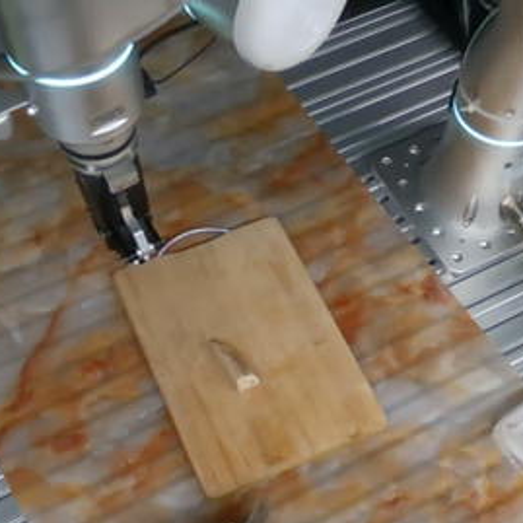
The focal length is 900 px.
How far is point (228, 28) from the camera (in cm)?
62.9
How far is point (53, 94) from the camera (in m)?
0.70
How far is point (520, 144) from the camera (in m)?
1.08
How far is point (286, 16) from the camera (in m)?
0.61
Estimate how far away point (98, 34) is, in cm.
65.2
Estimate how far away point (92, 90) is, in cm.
69.6
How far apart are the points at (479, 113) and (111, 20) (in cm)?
54.4
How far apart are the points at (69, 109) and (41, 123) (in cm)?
4.5
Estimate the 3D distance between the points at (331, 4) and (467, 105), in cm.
47.3
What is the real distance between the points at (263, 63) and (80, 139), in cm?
18.2
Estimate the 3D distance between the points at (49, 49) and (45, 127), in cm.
10.1
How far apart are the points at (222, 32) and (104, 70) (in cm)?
10.4
